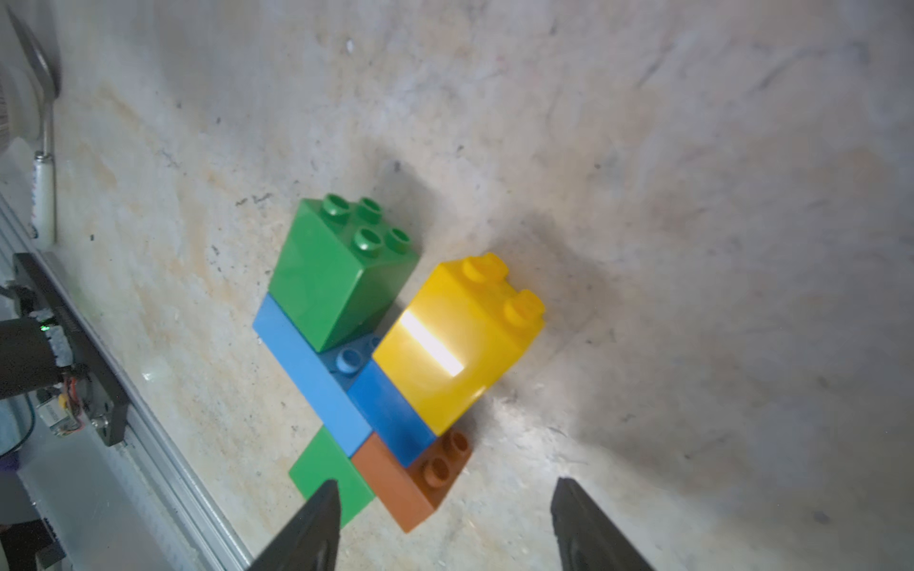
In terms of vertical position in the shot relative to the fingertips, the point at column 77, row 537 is further down.
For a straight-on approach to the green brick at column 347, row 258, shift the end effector 33 mm left and 55 mm up.
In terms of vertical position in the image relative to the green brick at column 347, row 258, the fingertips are further down.
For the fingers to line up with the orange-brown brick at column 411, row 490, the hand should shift 14 mm left.
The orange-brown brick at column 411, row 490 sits 102 mm from the camera.
